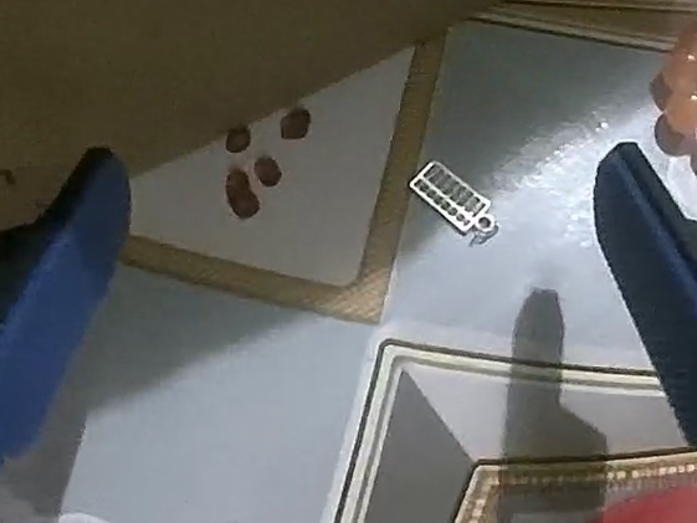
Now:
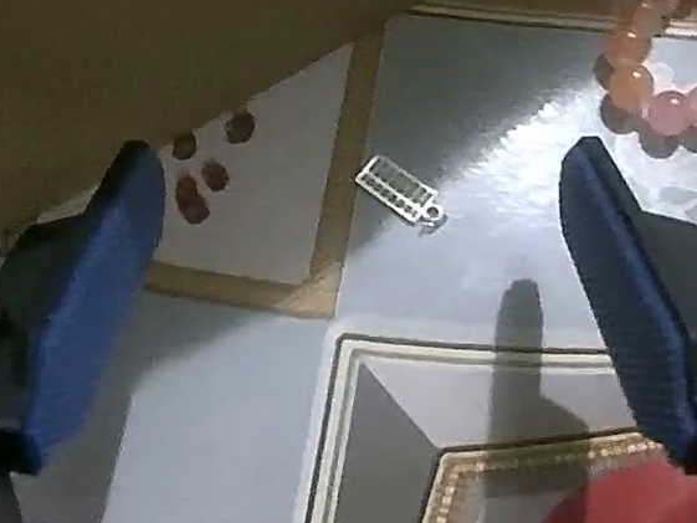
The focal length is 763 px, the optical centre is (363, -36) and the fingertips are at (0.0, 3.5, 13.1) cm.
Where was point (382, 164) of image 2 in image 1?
[438, 171]
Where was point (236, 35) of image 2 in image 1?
[305, 31]
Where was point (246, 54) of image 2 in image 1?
[304, 52]
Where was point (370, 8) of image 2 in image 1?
[434, 13]
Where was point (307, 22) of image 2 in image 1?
[369, 24]
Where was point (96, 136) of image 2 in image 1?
[147, 126]
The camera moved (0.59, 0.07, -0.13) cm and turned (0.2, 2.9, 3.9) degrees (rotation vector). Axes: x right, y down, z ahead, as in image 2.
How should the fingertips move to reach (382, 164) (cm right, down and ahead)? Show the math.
Same point in image 1: (438, 171)
Lens distortion: small
Without the rotation = (438, 171) rotated by (-0.2, -2.9, -3.9) degrees = (413, 169)
Parallax in x = 413 - 382 = 31 px
Pixels from centre = 413 - 363 = 50 px
Depth = (focal length * move right - pixels from centre * move ahead) / parallax = (763 * 0.59 - 50 * (-0.13)) / 31 = (450.17 - (-6.5)) / 31 = 456.67 / 31 = 14.7 cm
Right of the camera ~ 0.4 cm
Down from the camera ~ 4.0 cm
Offset = (right, down, depth) - fingertips = (0.4, 4.0, 14.7) - (0.0, 3.5, 13.1) = (0.4, 0.5, 1.6) cm
Between the fingers? maybe
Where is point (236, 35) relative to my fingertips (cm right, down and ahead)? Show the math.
Same point in image 1: (305, 31)
Lens distortion: small
Without the rotation = (305, 31) rotated by (-0.2, -2.9, -3.9) degrees = (271, 39)
Parallax in x = 271 - 236 = 35 px
Pixels from centre = 271 - 363 = -92 px
Depth = (focal length * move right - pixels from centre * move ahead) / parallax = (763 * 0.59 - (-92) * (-0.13)) / 35 = (450.17 - 11.96) / 35 = 438.21 / 35 = 12.5 cm
Right of the camera = (x - centre x) * depth / focal length = (236 - 363) * 12.5 / 763 = -2.1 cm
Down from the camera = (y - centre y) * depth / focal length = (35 - (-36)) * 12.5 / 763 = 1.2 cm
Offset = (right, down, depth) - fingertips = (-2.1, 1.2, 12.5) - (0.0, 3.5, 13.1) = (-2.1, -2.3, -0.6) cm
Between the fingers? no
